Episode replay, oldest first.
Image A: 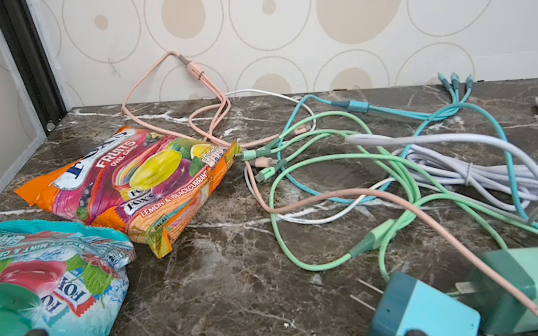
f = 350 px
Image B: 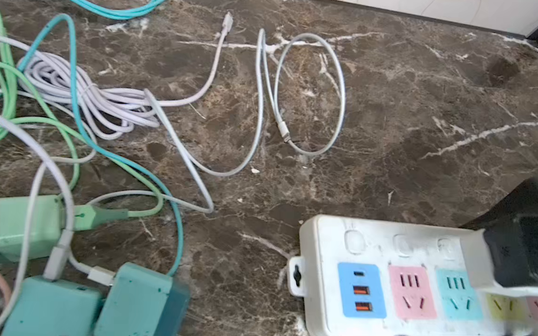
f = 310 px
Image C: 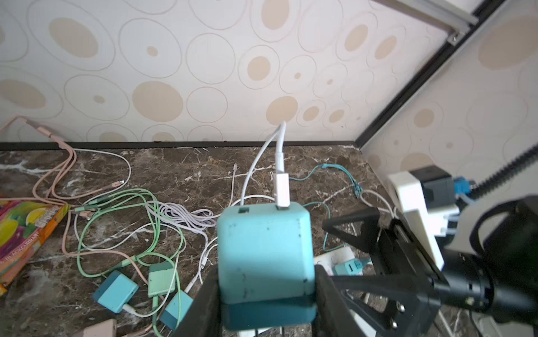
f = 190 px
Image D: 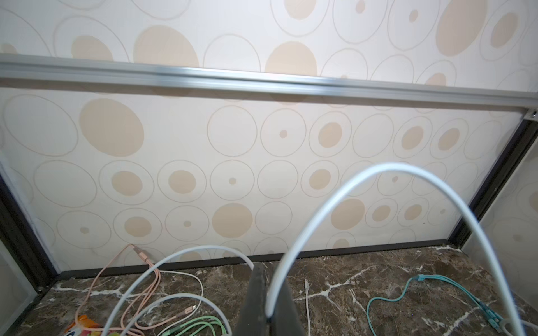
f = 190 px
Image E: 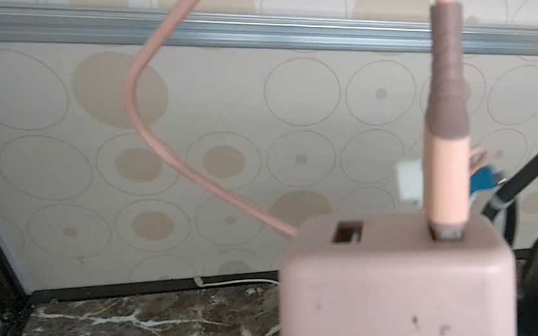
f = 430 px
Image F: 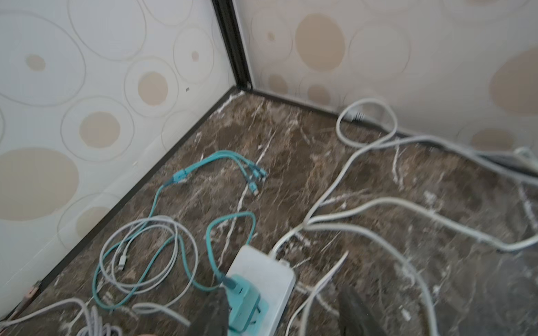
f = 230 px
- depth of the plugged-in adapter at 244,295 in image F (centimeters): 23.3
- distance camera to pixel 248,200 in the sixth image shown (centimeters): 38.3
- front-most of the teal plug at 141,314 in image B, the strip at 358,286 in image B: teal plug
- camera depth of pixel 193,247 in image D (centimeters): 50.5
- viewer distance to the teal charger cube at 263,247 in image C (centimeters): 7.7
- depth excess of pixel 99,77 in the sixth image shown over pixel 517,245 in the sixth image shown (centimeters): 10.3
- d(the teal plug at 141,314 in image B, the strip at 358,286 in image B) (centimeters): 14.3
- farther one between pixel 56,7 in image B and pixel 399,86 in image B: pixel 399,86 in image B
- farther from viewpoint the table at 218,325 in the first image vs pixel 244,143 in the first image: pixel 244,143 in the first image
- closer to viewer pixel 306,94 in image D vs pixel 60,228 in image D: pixel 306,94 in image D
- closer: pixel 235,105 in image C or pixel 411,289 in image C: pixel 411,289 in image C
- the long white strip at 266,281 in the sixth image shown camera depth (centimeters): 27.9
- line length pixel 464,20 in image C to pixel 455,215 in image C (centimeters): 57.8
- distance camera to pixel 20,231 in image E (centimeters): 75.8
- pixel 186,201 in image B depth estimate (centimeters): 24.2
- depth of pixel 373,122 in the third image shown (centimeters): 76.0
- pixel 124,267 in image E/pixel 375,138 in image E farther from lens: pixel 124,267 in image E
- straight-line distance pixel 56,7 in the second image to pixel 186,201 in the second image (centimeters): 22.2
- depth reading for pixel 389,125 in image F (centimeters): 44.8
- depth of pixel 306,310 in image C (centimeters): 7.7
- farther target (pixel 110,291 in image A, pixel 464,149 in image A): pixel 464,149 in image A
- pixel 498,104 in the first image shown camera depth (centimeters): 42.2
